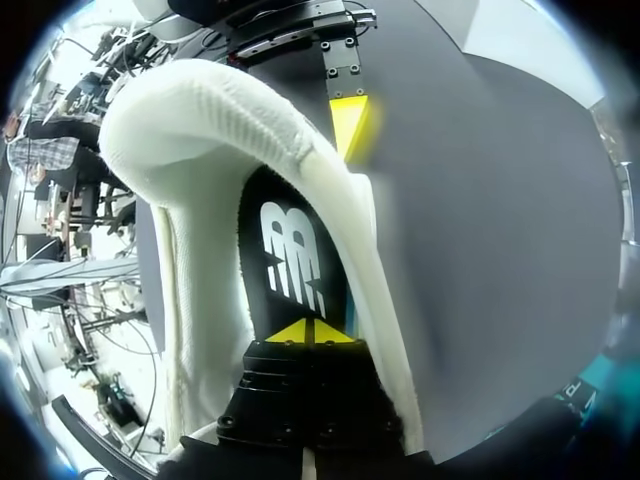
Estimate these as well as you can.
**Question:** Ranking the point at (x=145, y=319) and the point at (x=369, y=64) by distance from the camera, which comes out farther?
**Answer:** point at (x=145, y=319)

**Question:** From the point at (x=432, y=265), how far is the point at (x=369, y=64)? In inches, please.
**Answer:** 6.3

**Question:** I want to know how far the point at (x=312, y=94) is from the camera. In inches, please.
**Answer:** 5.1

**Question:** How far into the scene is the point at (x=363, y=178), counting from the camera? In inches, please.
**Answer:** 4.6

